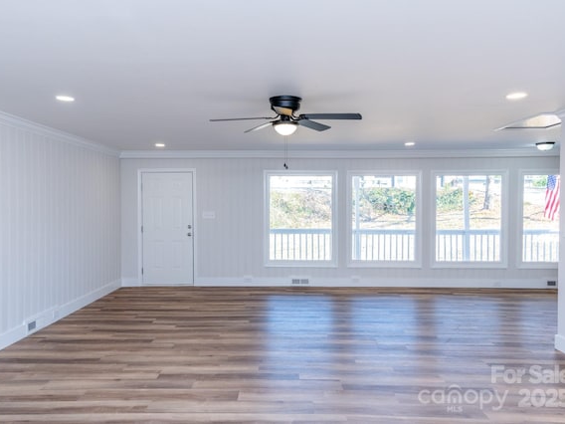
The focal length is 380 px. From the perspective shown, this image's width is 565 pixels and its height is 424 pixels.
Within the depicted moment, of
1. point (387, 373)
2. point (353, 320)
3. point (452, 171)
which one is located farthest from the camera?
point (452, 171)

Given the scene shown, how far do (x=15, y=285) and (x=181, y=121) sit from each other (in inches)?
98.3

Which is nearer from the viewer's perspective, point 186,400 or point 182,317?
point 186,400

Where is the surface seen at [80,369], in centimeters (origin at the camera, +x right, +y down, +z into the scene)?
(-181, 141, 333)

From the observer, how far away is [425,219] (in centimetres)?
681

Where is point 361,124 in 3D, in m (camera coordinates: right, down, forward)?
(0.93, -1.02, 4.43)

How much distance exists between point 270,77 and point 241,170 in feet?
13.7

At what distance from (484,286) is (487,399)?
4.38 metres

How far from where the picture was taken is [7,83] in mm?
2792

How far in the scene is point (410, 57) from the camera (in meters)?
2.37

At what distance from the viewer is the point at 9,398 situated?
283cm

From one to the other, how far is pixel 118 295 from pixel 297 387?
424 centimetres

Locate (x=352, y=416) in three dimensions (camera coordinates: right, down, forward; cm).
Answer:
(49, 142, 262)

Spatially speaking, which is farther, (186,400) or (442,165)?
(442,165)

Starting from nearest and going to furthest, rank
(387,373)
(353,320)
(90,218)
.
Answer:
(387,373) < (353,320) < (90,218)

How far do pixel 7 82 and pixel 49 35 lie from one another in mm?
1091

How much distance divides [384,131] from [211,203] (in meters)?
3.39

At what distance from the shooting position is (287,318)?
4846 mm

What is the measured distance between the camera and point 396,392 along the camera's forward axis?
2.96 metres

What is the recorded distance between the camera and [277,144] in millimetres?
6046

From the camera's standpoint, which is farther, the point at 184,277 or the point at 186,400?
the point at 184,277

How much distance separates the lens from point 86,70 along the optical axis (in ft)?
8.35

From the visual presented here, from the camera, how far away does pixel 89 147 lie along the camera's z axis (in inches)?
221
